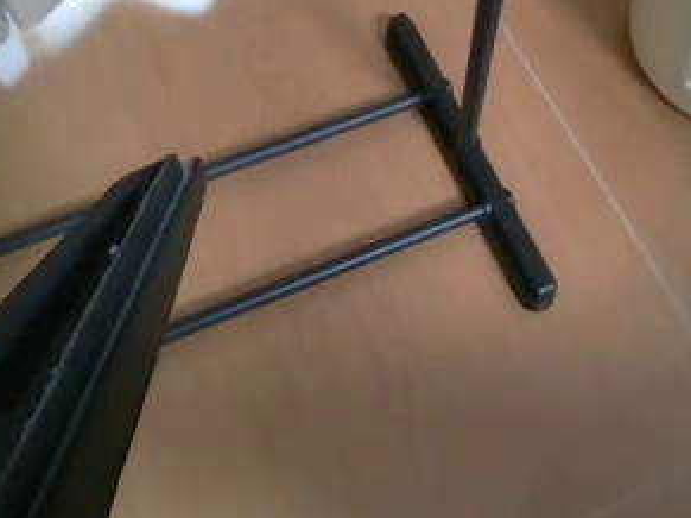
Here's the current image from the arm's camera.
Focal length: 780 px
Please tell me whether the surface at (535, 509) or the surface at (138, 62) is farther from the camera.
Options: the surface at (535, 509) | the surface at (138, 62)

the surface at (138, 62)

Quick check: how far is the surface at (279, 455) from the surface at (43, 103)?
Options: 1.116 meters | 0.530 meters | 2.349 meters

0.530 meters

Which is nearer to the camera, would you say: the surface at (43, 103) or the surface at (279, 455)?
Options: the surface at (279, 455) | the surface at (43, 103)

the surface at (279, 455)

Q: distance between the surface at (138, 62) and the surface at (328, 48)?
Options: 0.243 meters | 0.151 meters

0.243 meters

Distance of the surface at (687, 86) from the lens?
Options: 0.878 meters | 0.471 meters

0.878 meters

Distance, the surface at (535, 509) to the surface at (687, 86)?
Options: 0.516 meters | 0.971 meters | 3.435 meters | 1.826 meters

0.516 meters

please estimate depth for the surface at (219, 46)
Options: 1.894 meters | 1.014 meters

1.014 meters

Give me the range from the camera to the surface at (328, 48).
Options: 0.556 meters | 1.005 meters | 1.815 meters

1.005 meters

